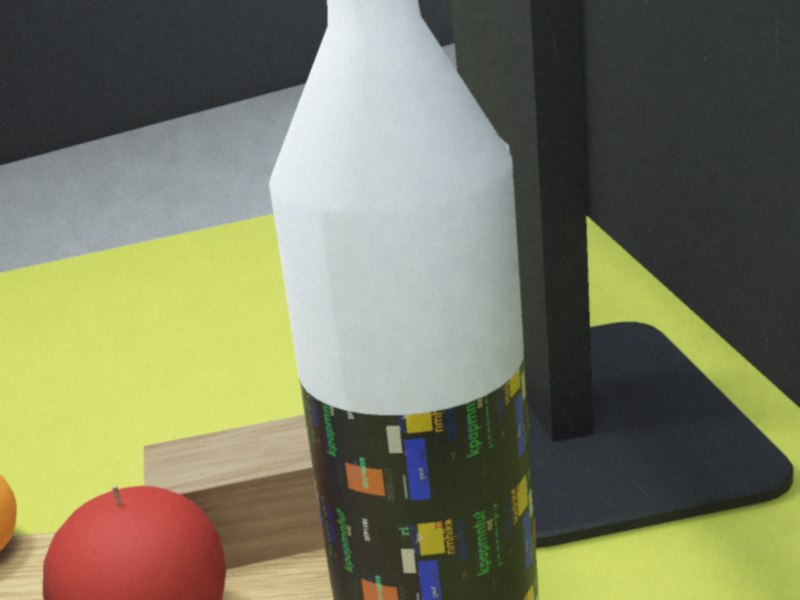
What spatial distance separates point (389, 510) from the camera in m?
0.414

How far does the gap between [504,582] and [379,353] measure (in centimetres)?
11.6

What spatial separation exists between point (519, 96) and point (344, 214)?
25.1 cm

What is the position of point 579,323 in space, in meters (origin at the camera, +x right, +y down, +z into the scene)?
(0.100, 0.013, 0.620)

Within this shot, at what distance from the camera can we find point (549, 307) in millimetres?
612

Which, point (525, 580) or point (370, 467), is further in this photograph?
point (525, 580)

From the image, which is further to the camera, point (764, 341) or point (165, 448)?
point (165, 448)

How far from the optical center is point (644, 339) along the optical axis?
75.3 centimetres

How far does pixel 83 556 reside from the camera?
1.592ft

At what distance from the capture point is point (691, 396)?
67.8cm

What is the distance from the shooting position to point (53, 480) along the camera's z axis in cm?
68.2

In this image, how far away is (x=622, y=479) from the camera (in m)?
0.605

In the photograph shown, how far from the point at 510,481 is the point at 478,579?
4.0 centimetres

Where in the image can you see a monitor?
(681, 199)

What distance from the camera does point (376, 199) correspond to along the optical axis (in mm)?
365

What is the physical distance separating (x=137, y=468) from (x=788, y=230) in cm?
43.9

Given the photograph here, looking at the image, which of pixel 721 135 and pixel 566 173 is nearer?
pixel 721 135

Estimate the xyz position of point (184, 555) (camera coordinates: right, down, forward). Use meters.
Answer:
(-0.095, 0.113, 0.493)
